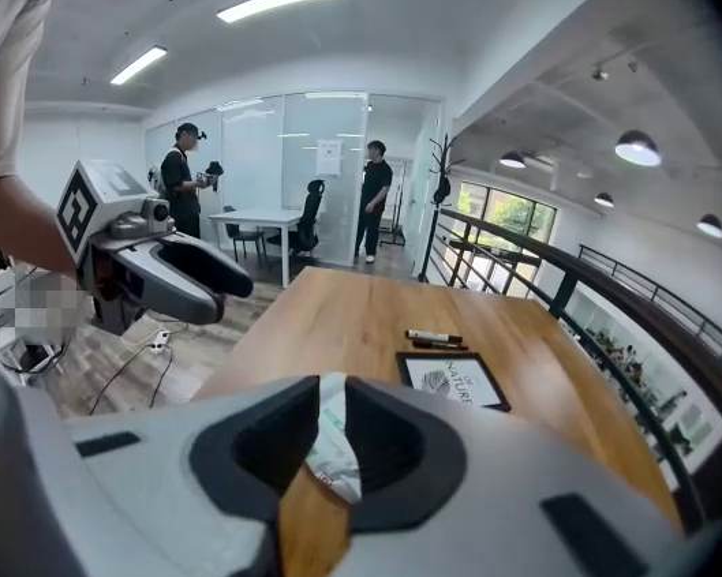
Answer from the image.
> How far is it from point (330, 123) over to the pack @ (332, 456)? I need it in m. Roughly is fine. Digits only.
3.1
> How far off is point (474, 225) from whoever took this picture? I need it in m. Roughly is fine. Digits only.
1.8
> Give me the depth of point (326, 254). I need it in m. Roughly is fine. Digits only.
2.9
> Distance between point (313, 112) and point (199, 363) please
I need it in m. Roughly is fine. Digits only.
3.1
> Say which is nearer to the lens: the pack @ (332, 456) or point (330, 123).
pack @ (332, 456)
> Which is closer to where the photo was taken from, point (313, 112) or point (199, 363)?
point (199, 363)
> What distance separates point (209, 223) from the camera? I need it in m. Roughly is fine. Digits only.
2.9
